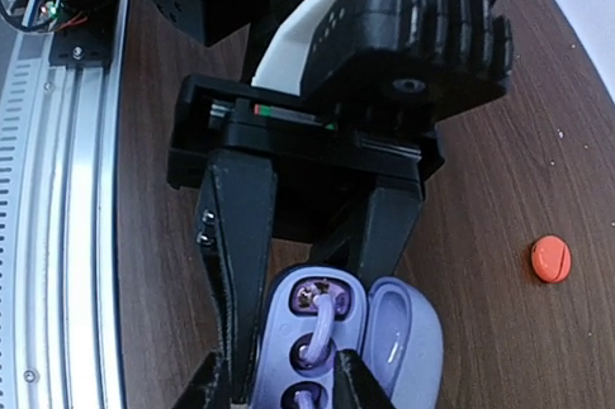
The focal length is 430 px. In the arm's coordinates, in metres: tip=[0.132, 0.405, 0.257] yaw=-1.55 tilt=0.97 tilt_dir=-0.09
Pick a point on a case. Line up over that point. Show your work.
Case: at (288, 347)
Going straight down, the gripper lands at: (274, 372)
Error right in the image ≈ 0.003 m
Error up in the image ≈ 0.007 m
Image right, in the arm's axes = (cos(yaw), sin(yaw)) = (cos(-1.55), sin(-1.55)) = (0.021, -1.000)
Image up, in the arm's axes = (-sin(yaw), cos(yaw)) = (1.000, 0.021)
Move = error right × image right + error up × image up = 0.003 × (0.021, -1.000) + 0.007 × (1.000, 0.021) = (0.007, -0.003) m
Goal = tip + move = (0.132, 0.405) + (0.007, -0.003) = (0.139, 0.402) m
Length of the move = √(0.007² + (-0.003)²) = 0.008 m
Lined up already (within 0.02 m)? 0.008 < 0.02, so yes
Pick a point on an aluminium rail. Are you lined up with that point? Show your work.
Aluminium rail: at (53, 220)
Going straight down, the gripper lands at: (274, 372)
Error right in the image ≈ -0.159 m
Error up in the image ≈ 0.116 m
Image right, in the arm's axes = (cos(yaw), sin(yaw)) = (cos(-1.55), sin(-1.55)) = (0.021, -1.000)
Image up, in the arm's axes = (-sin(yaw), cos(yaw)) = (1.000, 0.021)
Move = error right × image right + error up × image up = -0.159 × (0.021, -1.000) + 0.116 × (1.000, 0.021) = (0.113, 0.161) m
Goal = tip + move = (0.132, 0.405) + (0.113, 0.161) = (0.245, 0.566) m
Length of the move = √(0.113² + 0.161²) = 0.197 m
Lined up (within 0.02 m)? 0.197 ≥ 0.02, so no
